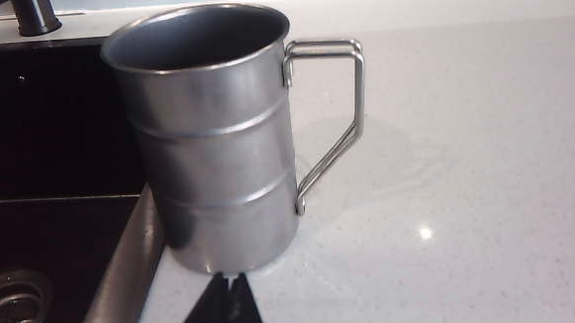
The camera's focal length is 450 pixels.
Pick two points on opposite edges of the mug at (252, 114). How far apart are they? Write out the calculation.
Physical size ≈ 11.6 cm
Edge pixels: (214, 4), (294, 232)
Size in pixels = √((294 - 214)² + (232 - 4)²) = 242 px
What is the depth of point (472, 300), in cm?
18.6
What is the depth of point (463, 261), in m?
0.204
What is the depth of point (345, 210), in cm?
23.8
